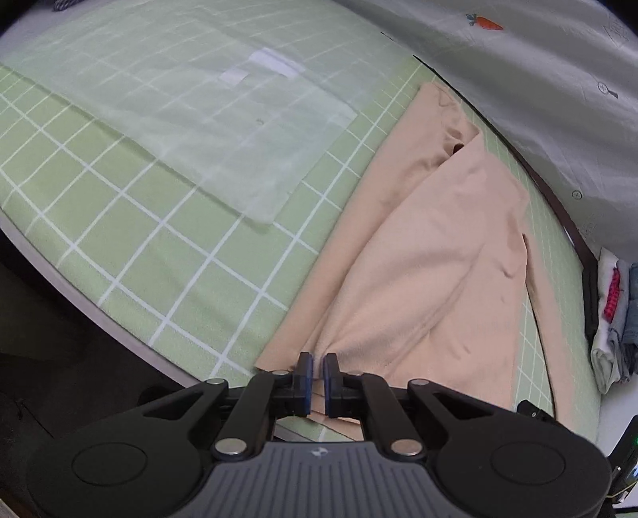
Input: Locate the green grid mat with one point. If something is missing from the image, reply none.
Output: <132, 223>
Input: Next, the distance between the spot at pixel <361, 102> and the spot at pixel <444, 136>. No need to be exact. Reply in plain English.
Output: I get 112 mm.
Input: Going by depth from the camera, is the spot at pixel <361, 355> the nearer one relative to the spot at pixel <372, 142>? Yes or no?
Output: Yes.
